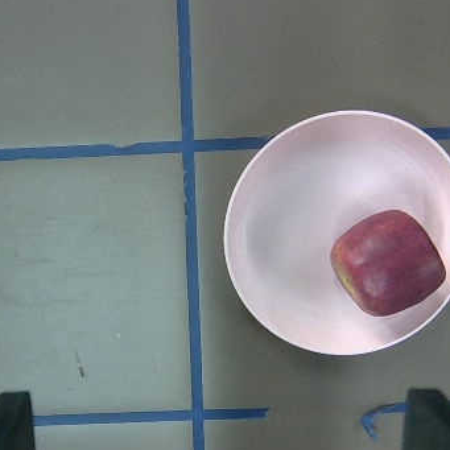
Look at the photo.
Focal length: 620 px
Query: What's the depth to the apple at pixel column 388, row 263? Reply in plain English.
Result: The z-distance from the camera to the apple at pixel column 388, row 263 is 43.6 cm.
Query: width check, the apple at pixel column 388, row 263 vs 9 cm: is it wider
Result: nope
